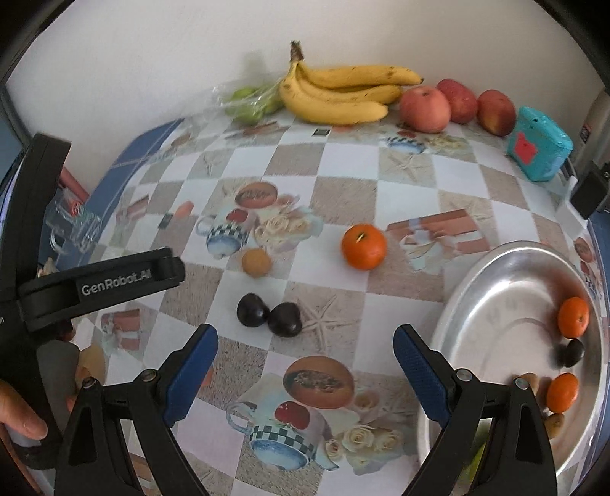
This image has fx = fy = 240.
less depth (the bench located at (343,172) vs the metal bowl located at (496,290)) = The metal bowl.
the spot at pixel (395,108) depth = 29.5 centimeters.
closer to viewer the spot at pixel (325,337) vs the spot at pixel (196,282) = The spot at pixel (325,337).
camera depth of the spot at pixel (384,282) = 18.2 centimeters.
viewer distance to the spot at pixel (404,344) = 9.8 centimeters.
